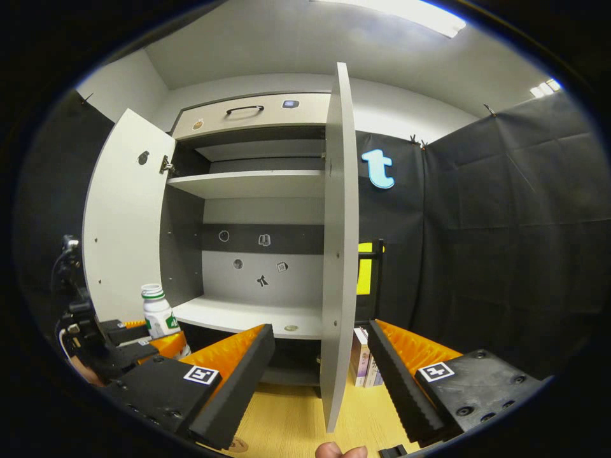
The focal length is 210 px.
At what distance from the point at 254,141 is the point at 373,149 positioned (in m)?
0.877

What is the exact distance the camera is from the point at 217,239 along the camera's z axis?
78.5 cm

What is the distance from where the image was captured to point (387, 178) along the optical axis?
1.128 metres

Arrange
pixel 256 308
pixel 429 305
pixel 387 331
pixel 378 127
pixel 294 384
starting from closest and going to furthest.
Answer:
pixel 387 331, pixel 294 384, pixel 256 308, pixel 429 305, pixel 378 127

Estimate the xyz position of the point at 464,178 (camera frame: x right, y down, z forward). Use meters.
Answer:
(0.838, -0.315, 0.816)

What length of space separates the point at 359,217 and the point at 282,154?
1.932 ft

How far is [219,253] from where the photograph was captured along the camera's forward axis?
2.557 feet

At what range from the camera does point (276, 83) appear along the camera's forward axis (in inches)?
50.29

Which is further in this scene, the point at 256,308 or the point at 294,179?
the point at 256,308

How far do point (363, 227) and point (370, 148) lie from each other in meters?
0.604

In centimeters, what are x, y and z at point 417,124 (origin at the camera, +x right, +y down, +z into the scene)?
(101.9, -111.4, 145.0)

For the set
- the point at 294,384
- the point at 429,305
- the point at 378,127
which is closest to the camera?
the point at 294,384

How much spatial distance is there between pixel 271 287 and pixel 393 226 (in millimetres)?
776

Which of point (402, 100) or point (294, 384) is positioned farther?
point (402, 100)

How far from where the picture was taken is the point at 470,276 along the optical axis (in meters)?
0.721

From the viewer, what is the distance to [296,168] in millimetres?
793

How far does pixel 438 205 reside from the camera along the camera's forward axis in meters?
1.002

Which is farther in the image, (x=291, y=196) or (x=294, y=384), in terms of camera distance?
(x=291, y=196)

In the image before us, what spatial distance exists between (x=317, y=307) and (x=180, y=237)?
57.1 cm

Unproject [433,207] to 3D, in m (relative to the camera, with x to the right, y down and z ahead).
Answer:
(0.763, -0.154, 1.042)

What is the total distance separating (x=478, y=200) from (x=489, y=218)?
0.123m

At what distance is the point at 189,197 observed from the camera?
0.665 m

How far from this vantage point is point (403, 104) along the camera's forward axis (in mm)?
1507
